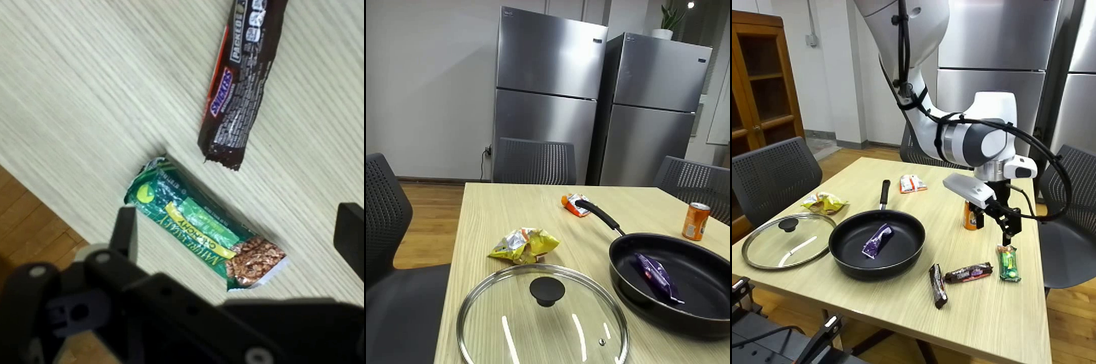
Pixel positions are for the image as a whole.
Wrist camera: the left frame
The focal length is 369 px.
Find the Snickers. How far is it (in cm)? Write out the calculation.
Location: (242, 85)
Edge pixels: (213, 72), (264, 86)
Size in pixels = √((264 − 213)² + (86 − 72)²) = 53 px
True size ≈ 3.5 cm
Distance from the camera = focal length × true size ÷ size in pixels = 369 × 3.5 ÷ 53 = 24.4 cm
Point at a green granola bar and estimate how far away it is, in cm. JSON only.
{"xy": [200, 229], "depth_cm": 27.7}
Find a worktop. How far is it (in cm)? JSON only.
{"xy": [42, 117], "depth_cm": 27.6}
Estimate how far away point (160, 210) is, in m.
0.272
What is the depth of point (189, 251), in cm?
31.4
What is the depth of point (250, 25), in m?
0.214
